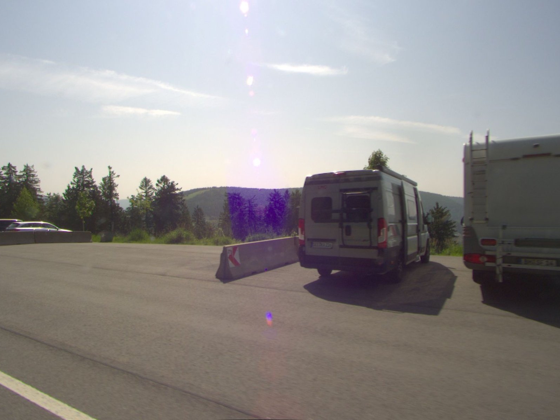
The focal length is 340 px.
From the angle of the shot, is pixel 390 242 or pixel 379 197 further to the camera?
pixel 390 242

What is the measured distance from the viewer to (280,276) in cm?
895

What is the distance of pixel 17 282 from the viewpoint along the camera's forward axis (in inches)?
309

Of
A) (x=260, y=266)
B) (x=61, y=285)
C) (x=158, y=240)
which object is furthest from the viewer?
(x=158, y=240)

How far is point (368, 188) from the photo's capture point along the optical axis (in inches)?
288

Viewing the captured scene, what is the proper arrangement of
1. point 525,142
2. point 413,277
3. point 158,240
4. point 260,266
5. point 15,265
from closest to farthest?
point 525,142
point 413,277
point 260,266
point 15,265
point 158,240

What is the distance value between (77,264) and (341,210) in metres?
8.86

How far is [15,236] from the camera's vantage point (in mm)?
20804

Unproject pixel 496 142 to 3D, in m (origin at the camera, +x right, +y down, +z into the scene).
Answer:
(4.00, -1.19, 6.66)

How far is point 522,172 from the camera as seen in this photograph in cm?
644

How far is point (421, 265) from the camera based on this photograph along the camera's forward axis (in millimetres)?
11005

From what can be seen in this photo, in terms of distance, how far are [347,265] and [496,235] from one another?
2.77 metres

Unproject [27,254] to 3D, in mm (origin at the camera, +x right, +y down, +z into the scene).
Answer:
(-10911, 1834, 14136)

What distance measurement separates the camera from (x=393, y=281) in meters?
8.11

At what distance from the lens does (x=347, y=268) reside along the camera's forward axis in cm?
741

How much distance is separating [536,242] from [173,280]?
742cm

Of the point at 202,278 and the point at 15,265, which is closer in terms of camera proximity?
the point at 202,278

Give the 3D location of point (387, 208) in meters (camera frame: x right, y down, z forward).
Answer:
(2.19, -0.02, 7.19)

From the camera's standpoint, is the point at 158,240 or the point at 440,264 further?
the point at 158,240

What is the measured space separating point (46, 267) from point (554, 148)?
12999mm

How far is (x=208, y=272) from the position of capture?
31.6 ft

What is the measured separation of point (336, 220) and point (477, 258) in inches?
106

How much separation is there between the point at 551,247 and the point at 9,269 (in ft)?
43.7
